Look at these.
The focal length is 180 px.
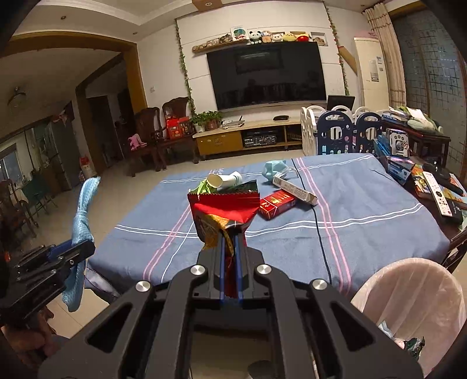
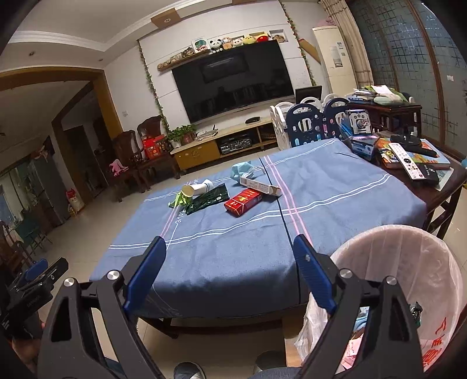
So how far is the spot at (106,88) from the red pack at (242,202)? It's about 350 centimeters.
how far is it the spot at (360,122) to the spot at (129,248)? Straight line: 87 centimeters.
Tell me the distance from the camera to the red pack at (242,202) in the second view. 45 centimeters or so.
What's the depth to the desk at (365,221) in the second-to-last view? 30 centimeters from the camera.
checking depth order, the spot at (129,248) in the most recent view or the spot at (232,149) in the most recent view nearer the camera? That's the spot at (129,248) in the most recent view.
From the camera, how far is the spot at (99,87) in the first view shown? The depth is 325 centimeters.
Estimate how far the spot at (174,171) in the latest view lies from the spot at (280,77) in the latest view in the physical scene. It's about 215 centimeters.
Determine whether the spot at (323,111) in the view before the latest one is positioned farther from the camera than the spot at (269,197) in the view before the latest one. yes
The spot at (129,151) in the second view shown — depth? The depth is 277 centimeters.
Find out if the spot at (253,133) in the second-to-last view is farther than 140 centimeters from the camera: yes
